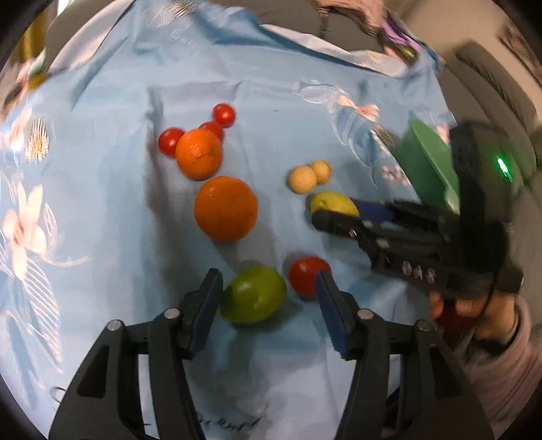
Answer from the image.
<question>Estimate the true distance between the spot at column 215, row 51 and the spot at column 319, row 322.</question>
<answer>18.3 inches</answer>
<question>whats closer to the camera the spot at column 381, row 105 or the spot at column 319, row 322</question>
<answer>the spot at column 319, row 322</answer>
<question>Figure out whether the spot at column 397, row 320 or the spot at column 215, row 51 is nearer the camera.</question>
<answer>the spot at column 397, row 320</answer>
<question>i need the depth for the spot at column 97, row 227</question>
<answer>4.7 inches</answer>
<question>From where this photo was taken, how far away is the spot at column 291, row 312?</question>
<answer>5.0 inches</answer>
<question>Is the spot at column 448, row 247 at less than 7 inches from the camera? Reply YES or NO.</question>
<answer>YES</answer>
